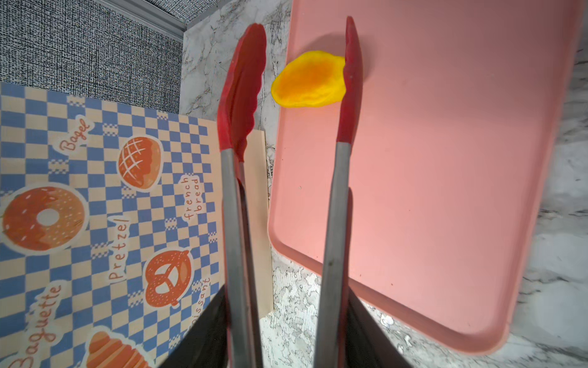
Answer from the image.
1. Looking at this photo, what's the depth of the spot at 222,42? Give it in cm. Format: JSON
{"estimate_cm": 43.3}
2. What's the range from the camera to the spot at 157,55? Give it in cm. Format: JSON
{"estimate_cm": 57.4}
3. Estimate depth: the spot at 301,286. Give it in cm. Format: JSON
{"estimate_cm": 31.2}
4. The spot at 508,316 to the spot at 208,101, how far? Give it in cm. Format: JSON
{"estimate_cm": 54.8}
